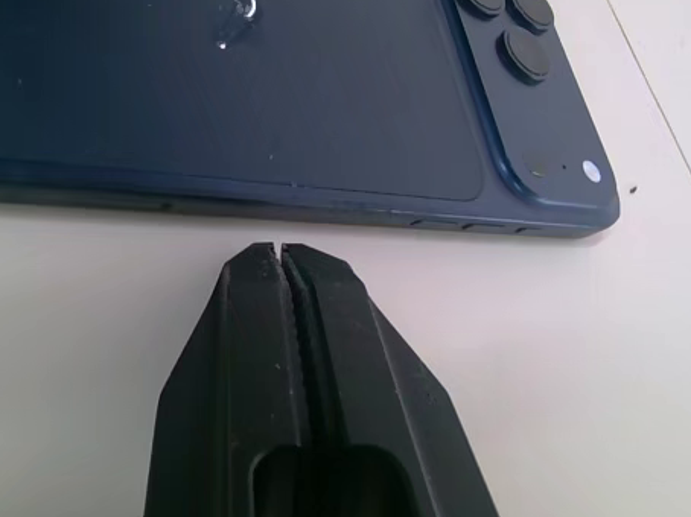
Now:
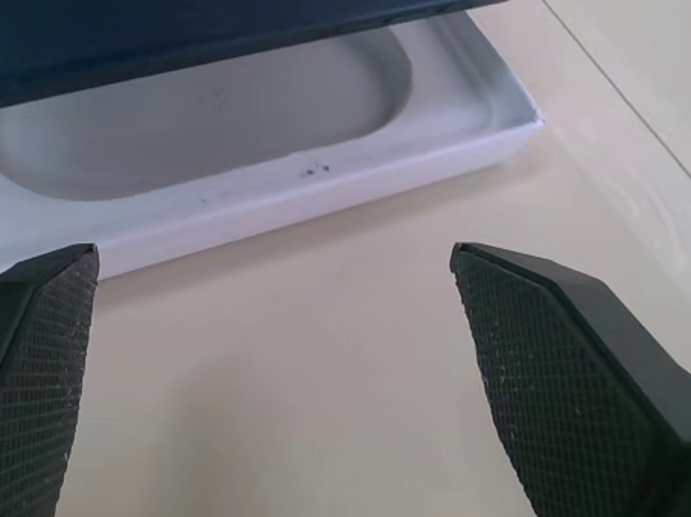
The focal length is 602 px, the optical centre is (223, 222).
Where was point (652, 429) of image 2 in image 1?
on the gripper
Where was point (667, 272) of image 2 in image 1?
out of view
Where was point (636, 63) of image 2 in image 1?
out of view
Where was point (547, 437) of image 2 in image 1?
on the gripper
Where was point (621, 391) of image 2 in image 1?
on the gripper
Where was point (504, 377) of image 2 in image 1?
on the gripper
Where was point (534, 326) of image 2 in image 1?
on the gripper
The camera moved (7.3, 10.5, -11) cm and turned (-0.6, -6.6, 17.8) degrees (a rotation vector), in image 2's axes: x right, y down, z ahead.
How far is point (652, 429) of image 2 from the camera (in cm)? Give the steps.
Same point in image 1: it moves with the camera, so can't triangulate
Depth by eye ≈ 5.8 cm
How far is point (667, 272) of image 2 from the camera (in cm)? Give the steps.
Same point in image 1: out of view, so can't triangulate
Depth by eye ≈ 18.2 cm
